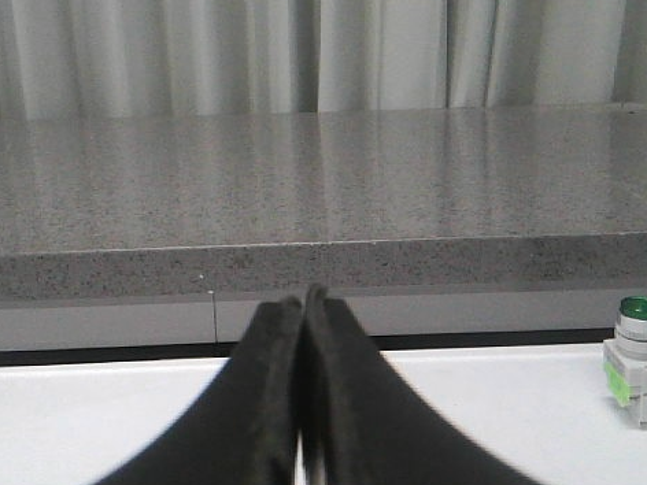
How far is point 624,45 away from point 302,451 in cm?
121.8

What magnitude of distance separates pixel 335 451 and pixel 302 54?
107.9cm

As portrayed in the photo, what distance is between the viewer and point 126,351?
557 mm

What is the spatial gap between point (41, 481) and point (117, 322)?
0.490 feet

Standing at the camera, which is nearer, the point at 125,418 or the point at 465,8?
the point at 125,418

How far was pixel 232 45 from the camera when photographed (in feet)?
3.595

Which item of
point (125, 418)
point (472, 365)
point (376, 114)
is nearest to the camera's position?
point (125, 418)

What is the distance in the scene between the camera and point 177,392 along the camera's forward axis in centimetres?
50.7

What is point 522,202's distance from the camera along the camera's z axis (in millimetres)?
606

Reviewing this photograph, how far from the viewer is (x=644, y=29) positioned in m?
1.165

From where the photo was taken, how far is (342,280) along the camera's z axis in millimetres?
530

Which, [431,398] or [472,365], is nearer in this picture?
[431,398]

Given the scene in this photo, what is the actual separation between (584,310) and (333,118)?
23.25 inches

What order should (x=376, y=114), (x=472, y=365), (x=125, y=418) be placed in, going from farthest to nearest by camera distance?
(x=376, y=114) > (x=472, y=365) > (x=125, y=418)

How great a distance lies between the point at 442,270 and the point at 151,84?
754mm

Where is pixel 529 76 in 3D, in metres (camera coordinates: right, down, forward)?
(0.358, -0.289, 1.165)

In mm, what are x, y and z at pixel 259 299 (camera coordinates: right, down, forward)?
(-51, 45, 536)

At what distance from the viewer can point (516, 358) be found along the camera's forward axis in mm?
545

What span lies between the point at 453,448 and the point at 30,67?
1150 mm

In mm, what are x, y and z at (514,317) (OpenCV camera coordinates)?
(155, 60, 561)

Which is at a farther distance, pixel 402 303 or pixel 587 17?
pixel 587 17

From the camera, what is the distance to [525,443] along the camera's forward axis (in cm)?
44.6

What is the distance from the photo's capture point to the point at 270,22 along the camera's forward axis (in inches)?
42.13
